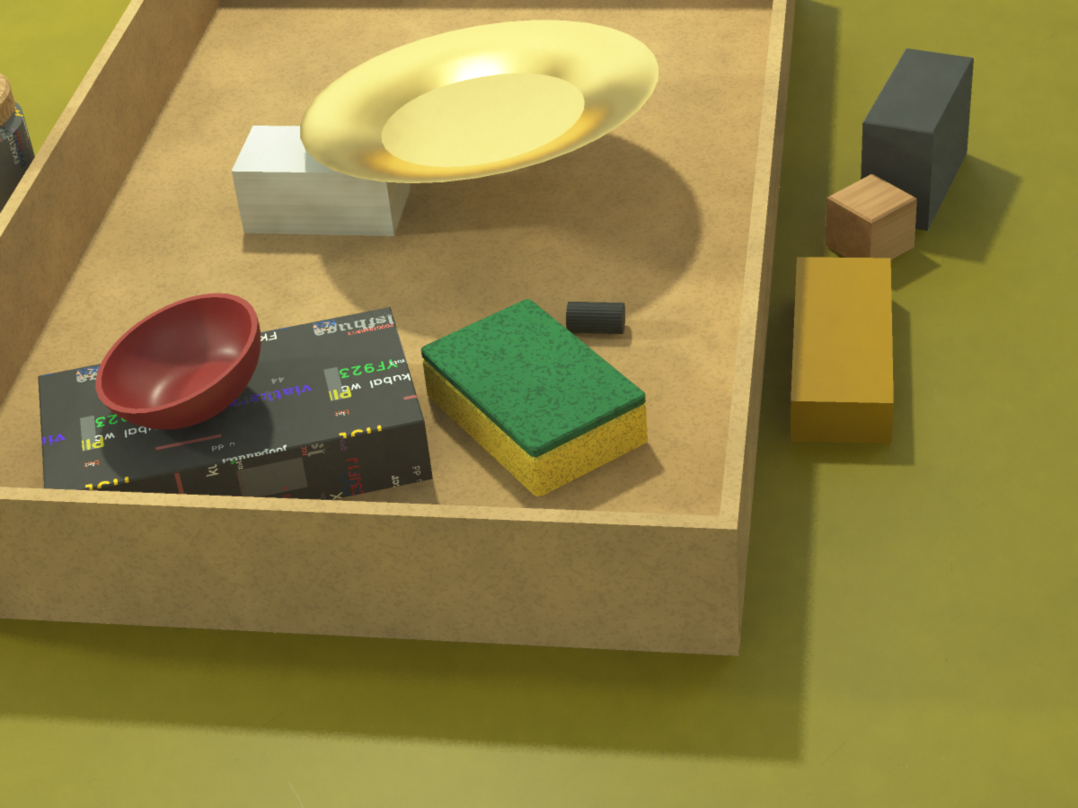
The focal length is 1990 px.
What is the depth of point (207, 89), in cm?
127.8
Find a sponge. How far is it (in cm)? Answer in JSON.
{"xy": [534, 396], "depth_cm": 95.9}
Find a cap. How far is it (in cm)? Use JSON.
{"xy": [596, 317], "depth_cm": 103.6}
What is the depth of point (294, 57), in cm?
130.2
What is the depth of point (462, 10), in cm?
133.5
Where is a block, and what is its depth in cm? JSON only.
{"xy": [843, 351], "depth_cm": 98.3}
